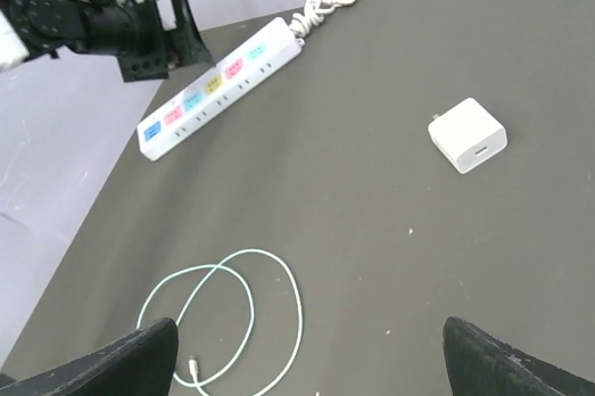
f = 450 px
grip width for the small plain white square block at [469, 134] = 0.057 meters
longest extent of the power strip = 0.299 meters
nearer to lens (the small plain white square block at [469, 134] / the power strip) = the small plain white square block
